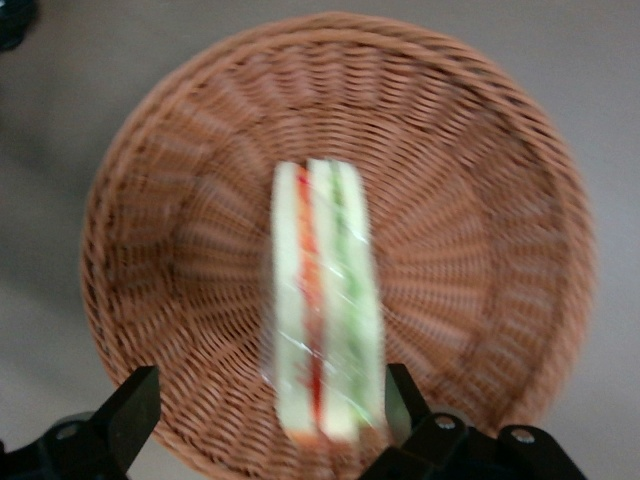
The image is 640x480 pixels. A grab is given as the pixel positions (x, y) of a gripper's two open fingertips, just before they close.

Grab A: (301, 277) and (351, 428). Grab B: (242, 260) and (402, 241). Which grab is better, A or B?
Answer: B

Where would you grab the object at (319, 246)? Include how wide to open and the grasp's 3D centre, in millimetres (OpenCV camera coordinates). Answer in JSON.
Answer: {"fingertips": [[253, 316], [399, 394]], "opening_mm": 78, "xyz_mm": [2, 51, 180]}

